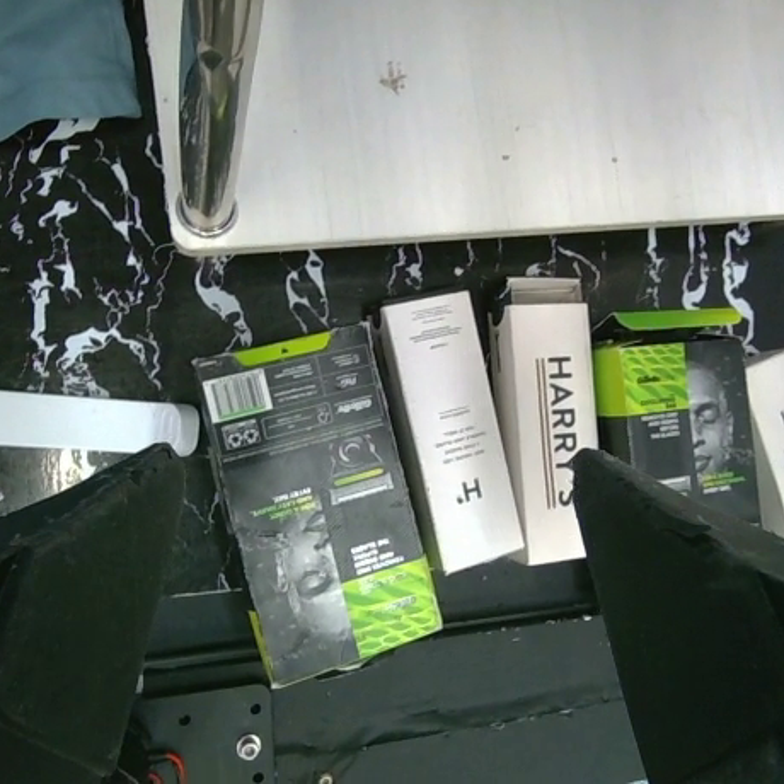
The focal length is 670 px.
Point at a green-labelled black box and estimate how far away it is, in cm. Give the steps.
Location: (674, 418)
Edge pixels: (598, 425), (749, 411)
Size in pixels = √((749 - 598)² + (425 - 411)²) = 152 px
Actual size ≈ 10.5 cm
Depth = focal length · actual size / size in pixels = 670 · 10.5 / 152 = 46.3 cm
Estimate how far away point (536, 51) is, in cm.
40.0
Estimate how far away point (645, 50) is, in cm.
42.2
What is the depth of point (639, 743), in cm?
11.6
